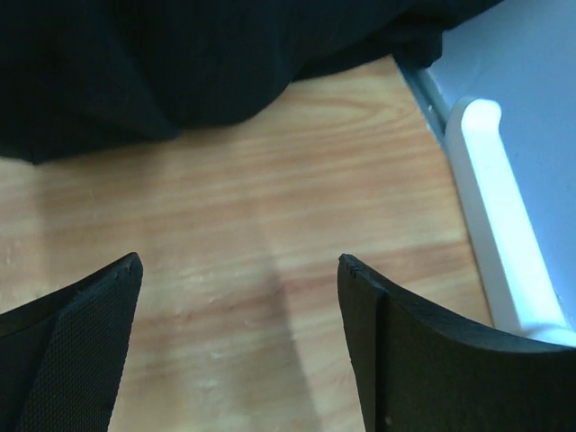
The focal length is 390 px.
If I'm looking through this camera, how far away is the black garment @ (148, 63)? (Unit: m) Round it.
0.12 m
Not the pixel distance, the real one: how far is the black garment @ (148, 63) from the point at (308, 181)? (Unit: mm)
139 mm
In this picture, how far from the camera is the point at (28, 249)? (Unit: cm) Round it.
18 cm
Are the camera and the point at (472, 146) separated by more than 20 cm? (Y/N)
Y
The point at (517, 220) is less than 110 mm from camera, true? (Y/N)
N
